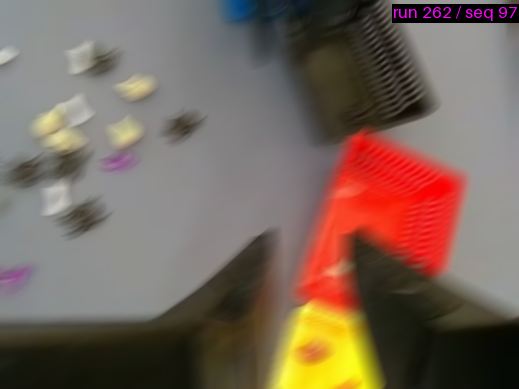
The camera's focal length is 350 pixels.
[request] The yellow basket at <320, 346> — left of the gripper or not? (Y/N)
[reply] N.
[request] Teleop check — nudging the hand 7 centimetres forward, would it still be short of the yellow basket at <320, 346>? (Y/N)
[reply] Y.
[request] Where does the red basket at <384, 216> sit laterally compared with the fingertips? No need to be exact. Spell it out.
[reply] Ten centimetres to the right.
